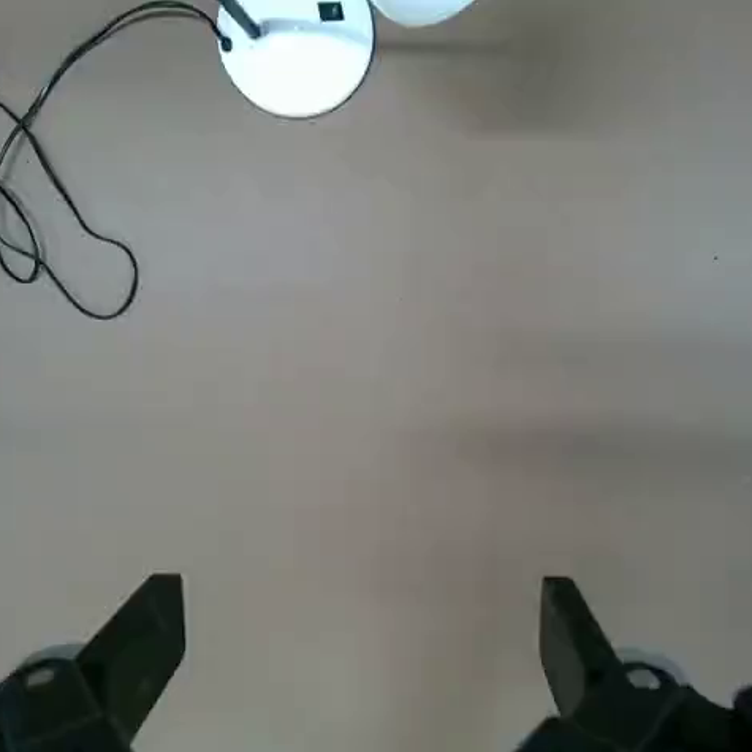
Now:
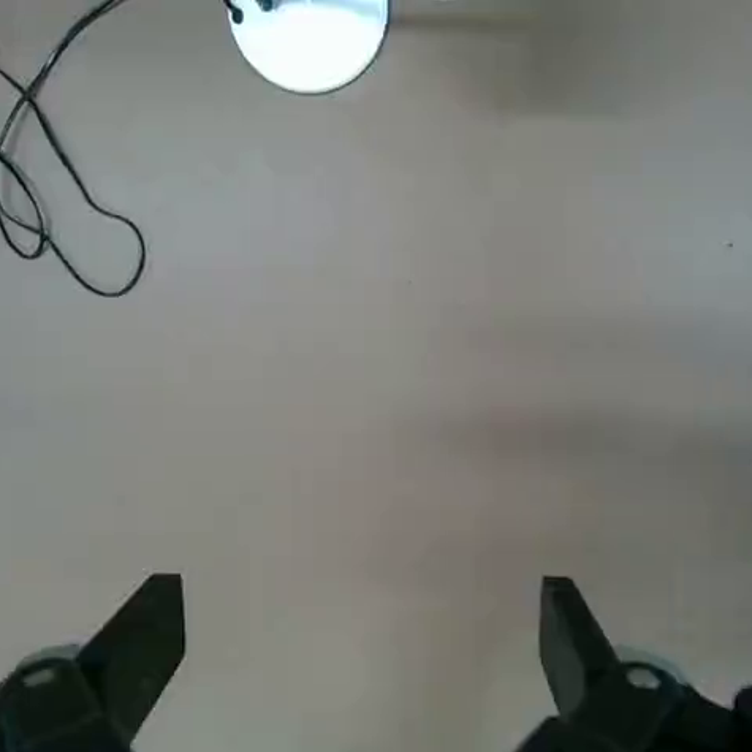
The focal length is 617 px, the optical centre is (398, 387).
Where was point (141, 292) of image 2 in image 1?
[135, 313]
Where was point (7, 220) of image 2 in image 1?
[2, 246]
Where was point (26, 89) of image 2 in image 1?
[21, 118]
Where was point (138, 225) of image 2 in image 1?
[131, 248]
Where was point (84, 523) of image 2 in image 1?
[79, 545]
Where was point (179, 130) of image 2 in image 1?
[172, 155]
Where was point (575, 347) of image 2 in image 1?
[566, 363]
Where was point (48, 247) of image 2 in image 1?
[42, 271]
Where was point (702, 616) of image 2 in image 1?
[701, 631]
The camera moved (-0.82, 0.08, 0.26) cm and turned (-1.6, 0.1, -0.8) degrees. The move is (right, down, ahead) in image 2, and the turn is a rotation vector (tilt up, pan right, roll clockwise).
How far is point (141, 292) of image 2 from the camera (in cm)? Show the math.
Match in image 1: (135, 313)
Lens distortion: small
With the camera's turn undone = (135, 313) rotated by (1.6, -0.1, 0.8) degrees = (134, 292)
Disparity in x = 134 − 141 = -7 px, too small to triangulate
Estimated depth ≈ 59.0 cm
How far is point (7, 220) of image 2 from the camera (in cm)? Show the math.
Match in image 1: (2, 246)
Lens distortion: small
With the camera's turn undone = (2, 246) rotated by (1.6, -0.1, 0.8) degrees = (0, 222)
Disparity in x = 0 − 7 = -7 px, too small to triangulate
Estimated depth ≈ 58.1 cm
